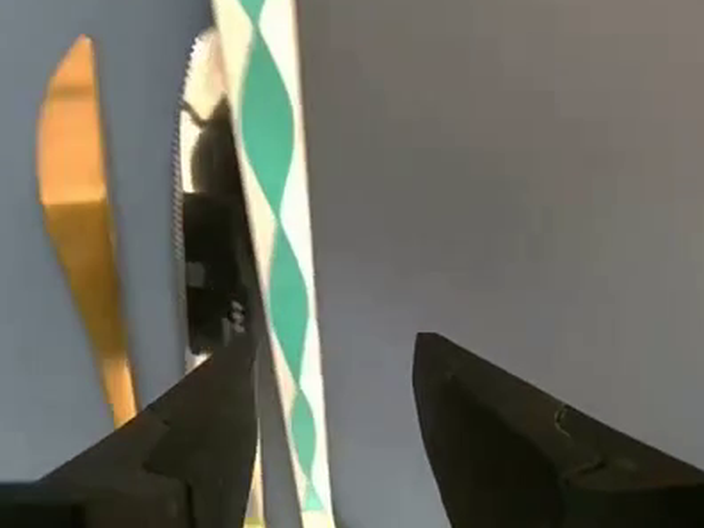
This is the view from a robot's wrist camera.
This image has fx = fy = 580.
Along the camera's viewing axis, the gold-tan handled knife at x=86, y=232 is 12.1 centimeters out.
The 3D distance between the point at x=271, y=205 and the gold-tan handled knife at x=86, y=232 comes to 4.2 centimeters.
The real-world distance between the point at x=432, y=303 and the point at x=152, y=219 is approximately 6.7 centimeters.
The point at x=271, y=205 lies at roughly 11.9 centimeters from the camera.
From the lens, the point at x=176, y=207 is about 12.3 centimeters away.
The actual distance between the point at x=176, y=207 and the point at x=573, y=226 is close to 8.9 centimeters.
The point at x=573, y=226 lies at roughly 13.6 centimeters from the camera.
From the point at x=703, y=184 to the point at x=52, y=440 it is 16.4 centimeters.
